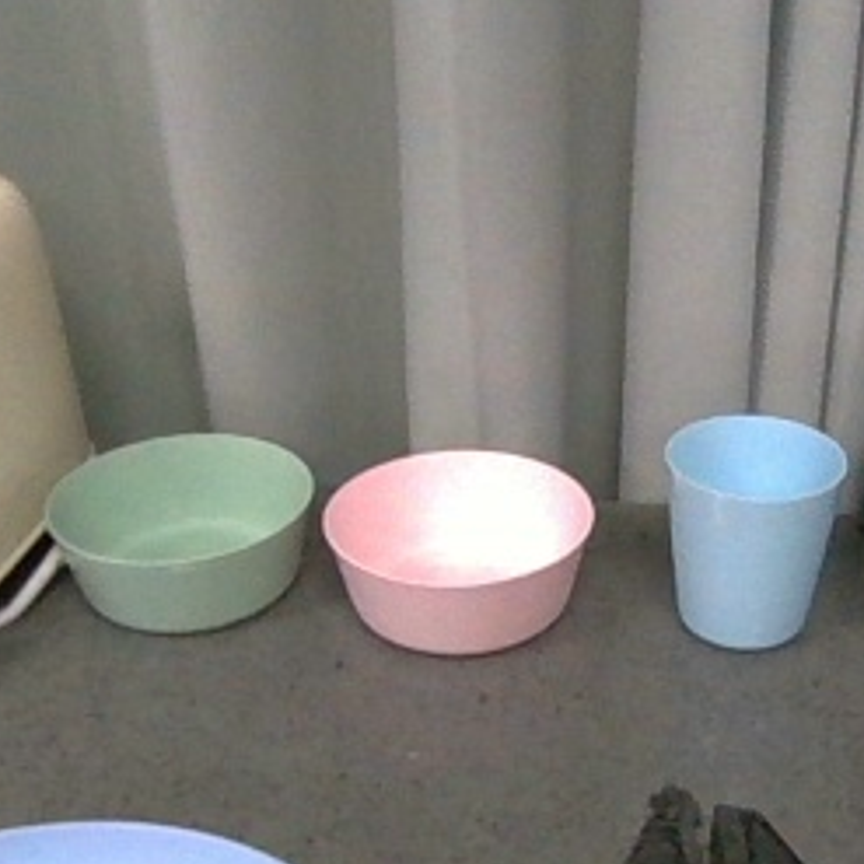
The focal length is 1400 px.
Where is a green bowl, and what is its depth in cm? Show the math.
Pixel: (176, 529)
Opposite edges: (50, 533), (302, 533)
Size in pixels = 302 − 50 = 252 px
True size ≈ 10.9 cm
Distance from the camera = focal length × true size / size in pixels = 1400 × 10.9 / 252 = 60.6 cm
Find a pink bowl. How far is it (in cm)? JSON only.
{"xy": [456, 547], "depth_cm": 64.9}
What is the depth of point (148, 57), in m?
0.612
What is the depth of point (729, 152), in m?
0.605
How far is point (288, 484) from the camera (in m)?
0.654
